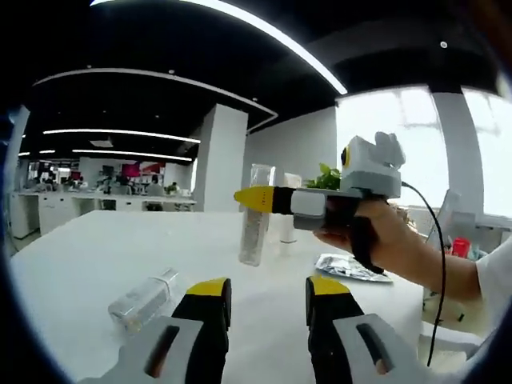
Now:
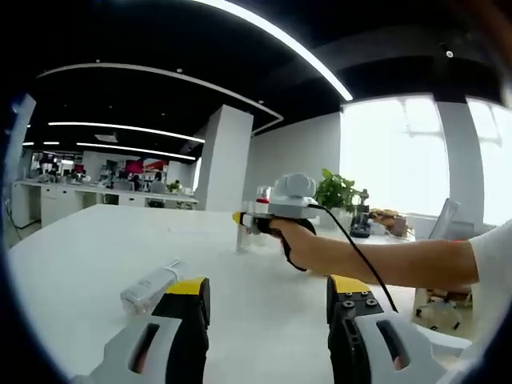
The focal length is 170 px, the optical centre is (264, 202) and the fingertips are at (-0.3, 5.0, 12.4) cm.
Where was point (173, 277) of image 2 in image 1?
[164, 286]
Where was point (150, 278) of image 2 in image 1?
[138, 290]
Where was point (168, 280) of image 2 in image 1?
[158, 291]
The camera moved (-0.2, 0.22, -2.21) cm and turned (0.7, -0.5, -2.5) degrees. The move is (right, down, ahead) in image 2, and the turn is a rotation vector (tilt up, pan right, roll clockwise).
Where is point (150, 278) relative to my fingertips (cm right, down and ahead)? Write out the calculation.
Same point in image 1: (138, 290)
Lens distortion: too large to triangulate
Depth ≈ 14.4 cm
Right of the camera ≈ -12.8 cm
Down from the camera ≈ 8.6 cm
Offset = (right, down, depth) - fingertips = (-12.8, 8.6, 14.4) - (-0.3, 5.0, 12.4) = (-12.5, 3.6, 2.0) cm
Between the fingers? no
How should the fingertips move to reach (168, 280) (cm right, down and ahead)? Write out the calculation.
Same point in image 1: (158, 291)
Lens distortion: too large to triangulate
Depth ≈ 16.0 cm
Right of the camera ≈ -11.2 cm
Down from the camera ≈ 9.1 cm
Offset = (right, down, depth) - fingertips = (-11.2, 9.1, 16.0) - (-0.3, 5.0, 12.4) = (-10.9, 4.1, 3.6) cm
Between the fingers? no
